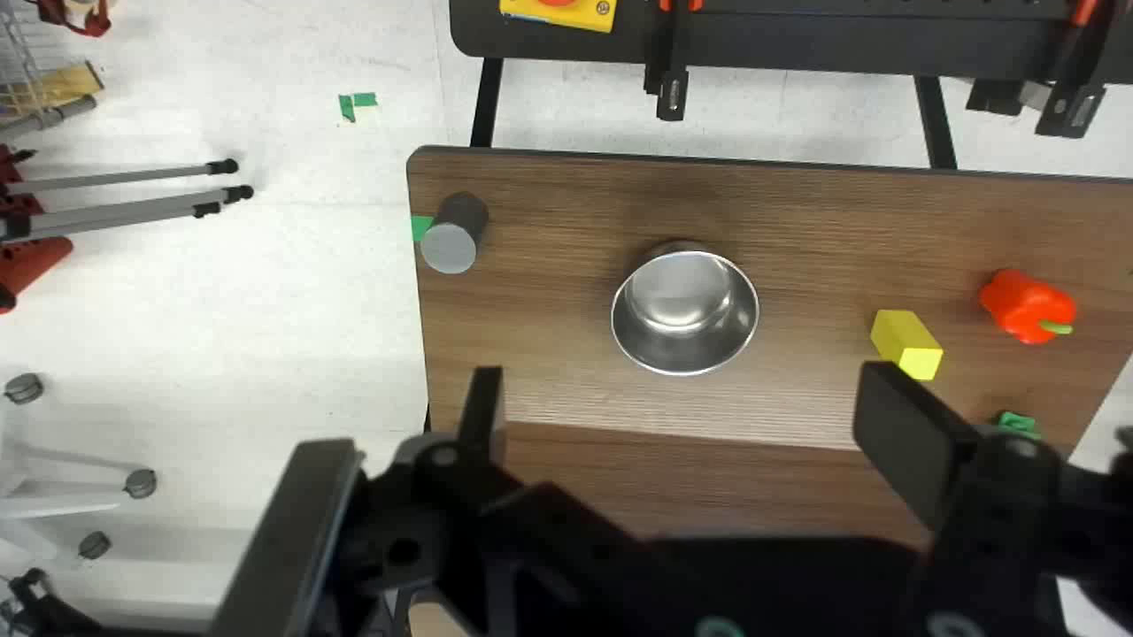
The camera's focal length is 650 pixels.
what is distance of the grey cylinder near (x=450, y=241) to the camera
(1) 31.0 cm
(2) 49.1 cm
2
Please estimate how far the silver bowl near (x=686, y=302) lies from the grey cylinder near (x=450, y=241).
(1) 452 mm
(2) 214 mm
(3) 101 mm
2
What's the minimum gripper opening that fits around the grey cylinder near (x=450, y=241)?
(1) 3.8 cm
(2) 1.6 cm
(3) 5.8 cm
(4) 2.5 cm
1
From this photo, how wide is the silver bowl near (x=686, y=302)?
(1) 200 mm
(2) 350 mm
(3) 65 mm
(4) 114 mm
4
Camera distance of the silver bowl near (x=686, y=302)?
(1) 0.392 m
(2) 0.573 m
2
